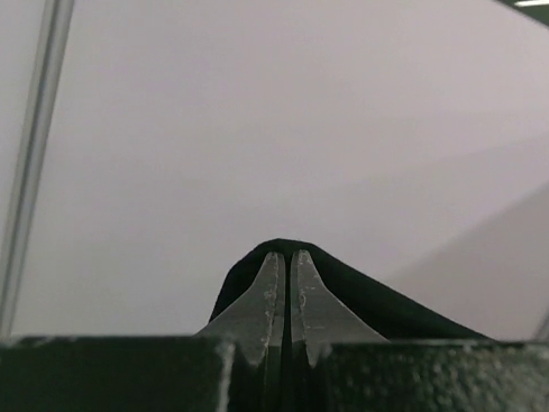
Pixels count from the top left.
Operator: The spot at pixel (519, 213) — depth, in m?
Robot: 0.934
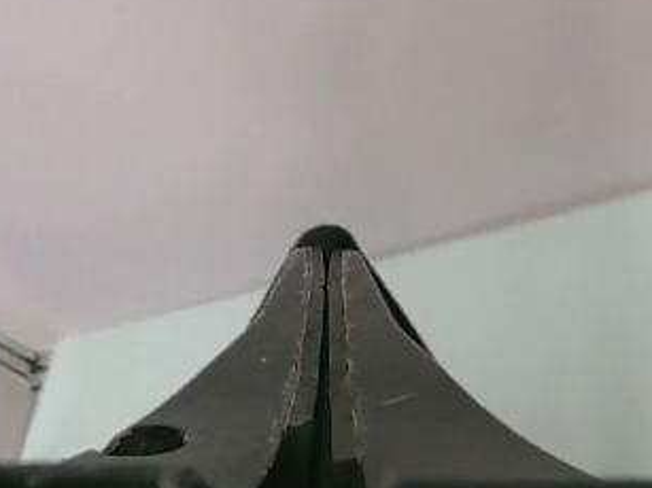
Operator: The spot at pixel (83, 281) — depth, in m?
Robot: 0.877
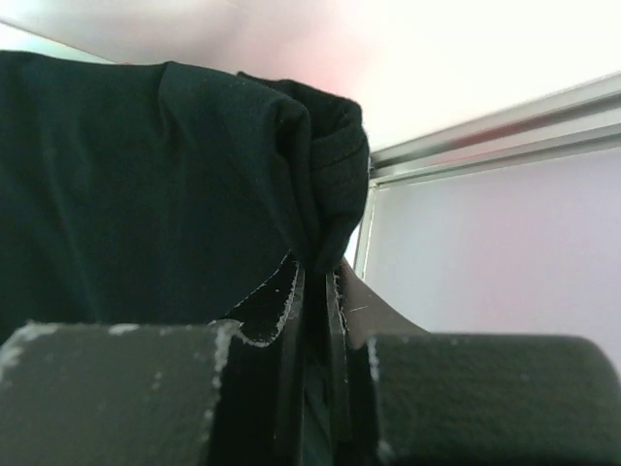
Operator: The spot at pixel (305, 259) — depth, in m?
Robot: 0.129
